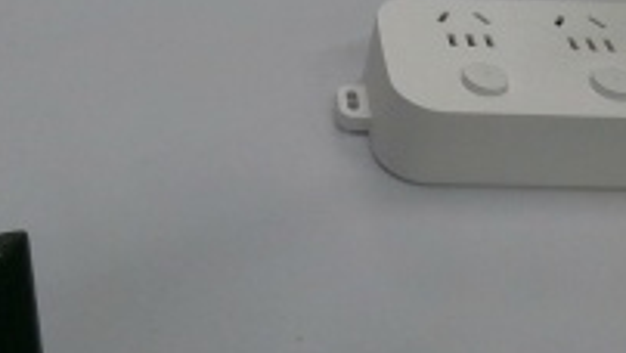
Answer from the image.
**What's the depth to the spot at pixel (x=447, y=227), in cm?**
21.3 centimeters.

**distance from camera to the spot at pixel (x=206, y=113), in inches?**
9.6 inches.

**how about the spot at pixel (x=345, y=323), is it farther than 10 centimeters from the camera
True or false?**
True.

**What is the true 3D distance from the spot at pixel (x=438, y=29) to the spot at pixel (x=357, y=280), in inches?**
3.7 inches.

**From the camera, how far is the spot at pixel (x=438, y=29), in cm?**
23.6 centimeters.

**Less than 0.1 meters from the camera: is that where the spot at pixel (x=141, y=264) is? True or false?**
False.

